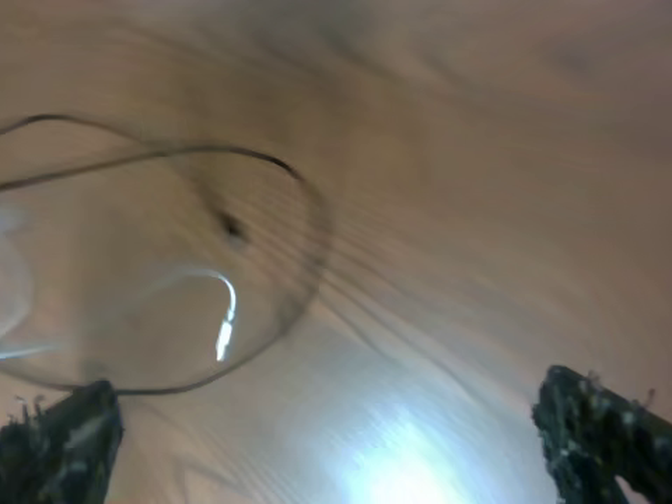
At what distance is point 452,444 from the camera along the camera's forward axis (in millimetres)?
321

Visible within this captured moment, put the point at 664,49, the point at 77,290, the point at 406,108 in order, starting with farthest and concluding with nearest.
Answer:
the point at 77,290 > the point at 406,108 > the point at 664,49

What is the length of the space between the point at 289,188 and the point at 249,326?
135 mm

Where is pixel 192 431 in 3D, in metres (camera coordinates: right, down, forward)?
(-0.148, 0.185, 0.460)

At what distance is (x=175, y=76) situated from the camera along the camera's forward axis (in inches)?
19.93

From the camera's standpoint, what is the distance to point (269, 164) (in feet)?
1.391

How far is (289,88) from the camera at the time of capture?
417 millimetres

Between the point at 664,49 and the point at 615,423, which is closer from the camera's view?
the point at 615,423

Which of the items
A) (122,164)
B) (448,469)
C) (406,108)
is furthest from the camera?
(122,164)

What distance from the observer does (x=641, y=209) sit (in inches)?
10.71

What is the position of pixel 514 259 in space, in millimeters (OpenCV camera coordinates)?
(118, 5, 307)

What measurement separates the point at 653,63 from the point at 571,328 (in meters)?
0.164

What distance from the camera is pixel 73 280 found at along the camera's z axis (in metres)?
0.597

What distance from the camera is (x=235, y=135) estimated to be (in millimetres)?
450

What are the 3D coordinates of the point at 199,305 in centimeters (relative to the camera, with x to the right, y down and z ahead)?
(-14.2, 5.6, 46.5)

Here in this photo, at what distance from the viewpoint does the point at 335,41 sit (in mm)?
393

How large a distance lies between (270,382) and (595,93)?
333 millimetres

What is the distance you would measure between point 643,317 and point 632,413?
23.4cm

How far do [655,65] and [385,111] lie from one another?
174 mm

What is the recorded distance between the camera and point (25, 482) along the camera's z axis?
0.226 ft

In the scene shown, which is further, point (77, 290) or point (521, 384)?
point (77, 290)

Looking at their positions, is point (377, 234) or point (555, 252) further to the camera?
point (377, 234)

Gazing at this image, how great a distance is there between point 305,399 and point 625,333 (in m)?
0.240
